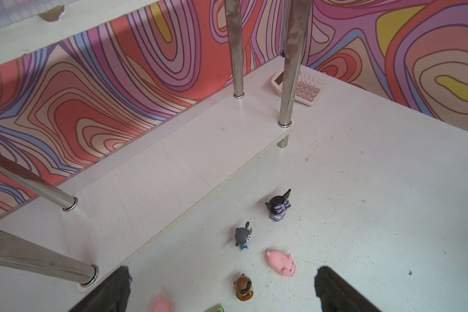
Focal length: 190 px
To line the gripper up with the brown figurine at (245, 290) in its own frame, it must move 19.0 centimeters down.
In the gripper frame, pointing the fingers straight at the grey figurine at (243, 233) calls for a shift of 3.6 centimeters right and 15.6 centimeters down.
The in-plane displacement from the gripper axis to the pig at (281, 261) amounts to 9.7 centimeters right and 18.1 centimeters down.
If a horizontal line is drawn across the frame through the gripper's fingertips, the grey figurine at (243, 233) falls above it.
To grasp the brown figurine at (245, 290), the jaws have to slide right.
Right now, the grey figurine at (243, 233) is 24.9 centimeters from the gripper tips.
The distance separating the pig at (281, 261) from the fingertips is 25.8 centimeters.
